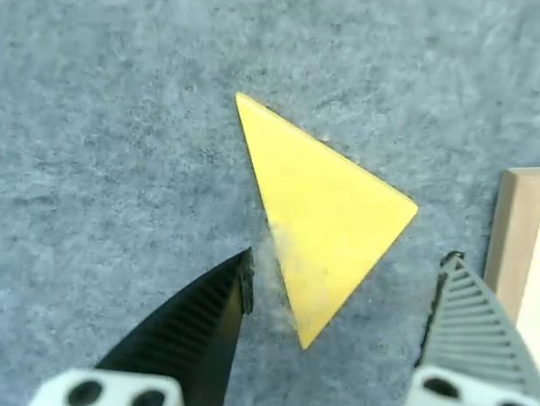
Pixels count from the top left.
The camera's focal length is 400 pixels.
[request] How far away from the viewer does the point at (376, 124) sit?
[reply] About 5.2 in
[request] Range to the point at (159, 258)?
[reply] About 6.0 in
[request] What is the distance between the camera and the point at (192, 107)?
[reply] About 5.2 in
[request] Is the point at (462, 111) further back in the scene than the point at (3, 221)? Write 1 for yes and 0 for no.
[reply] 0
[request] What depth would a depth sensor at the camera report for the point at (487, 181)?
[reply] About 5.4 in
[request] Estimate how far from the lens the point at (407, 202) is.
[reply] About 5.3 in
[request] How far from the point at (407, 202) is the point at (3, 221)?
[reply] About 5.8 in
